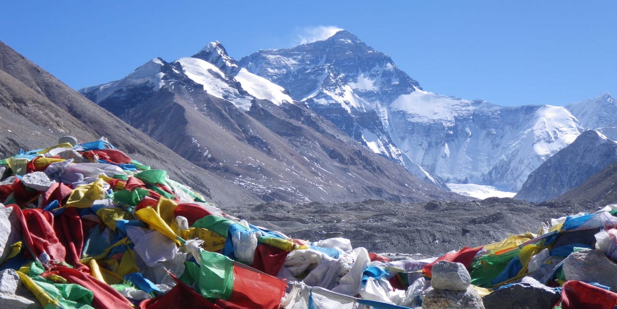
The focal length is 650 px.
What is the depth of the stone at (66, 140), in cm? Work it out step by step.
Endpoints: (58, 139), (78, 141)
Actual size ≈ 35.4 cm
Apparent size = √((78 - 58)² + (141 - 139)²) = 20 px
Distance from the camera = focal length × actual size / apparent size = 650 × 35.4 / 20 = 1150.5 cm
